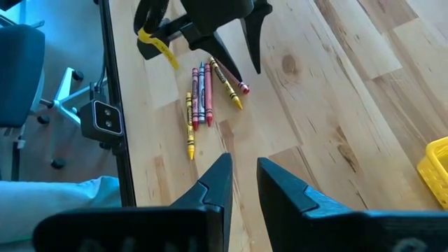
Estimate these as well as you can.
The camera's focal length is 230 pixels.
[request] If the gripper has to get closer to the yellow bin at column 432, row 164, which way should it move vertically in the image, down or up?
[reply] Down.
[request] quick one: does the pink-red crayon at column 208, row 103 move right or left to get to the yellow bin at column 432, row 164?
[reply] Right.
[request] If the fingertips moved straight toward the yellow crayon at column 221, row 77 and could travel 10 inches, would they fall short of it? Yes or no?
[reply] No.
[request] In the image, should the yellow bin at column 432, row 164 move up or down to reach the pink-red crayon at column 208, row 103?
[reply] Up.
[request] Moving the yellow crayon at column 221, row 77 so it sits at the yellow bin at column 432, row 164: farther from the camera, or closer to the camera?
[reply] Closer.
